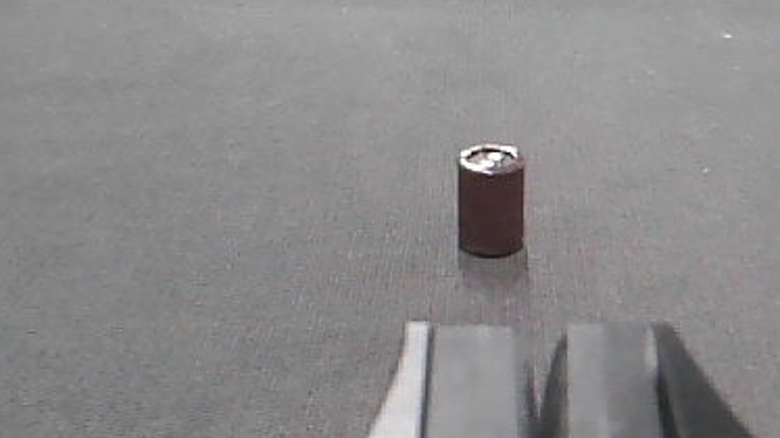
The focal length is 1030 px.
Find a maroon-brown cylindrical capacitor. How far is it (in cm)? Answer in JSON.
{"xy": [491, 169], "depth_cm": 44.2}
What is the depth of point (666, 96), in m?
0.65
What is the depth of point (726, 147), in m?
0.58
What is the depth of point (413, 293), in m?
0.43
